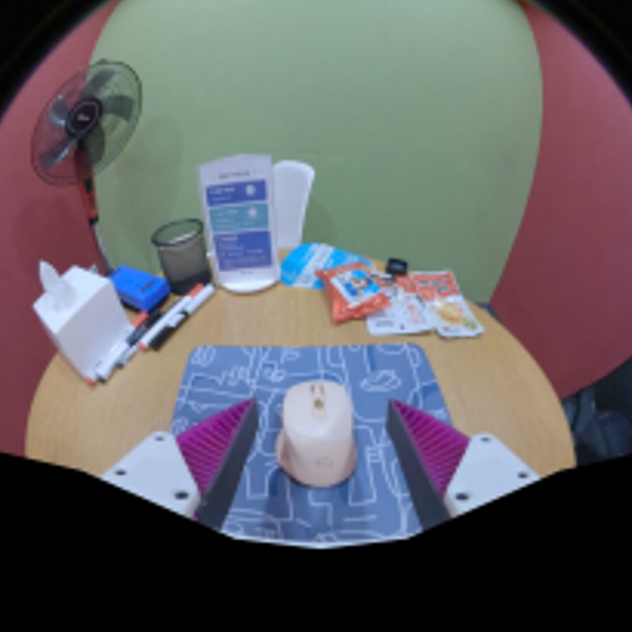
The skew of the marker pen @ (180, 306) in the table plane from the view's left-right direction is 73°.
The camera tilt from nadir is 47°.
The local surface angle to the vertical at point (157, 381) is 90°.
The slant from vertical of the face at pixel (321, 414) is 71°.
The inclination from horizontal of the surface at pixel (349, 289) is 12°.
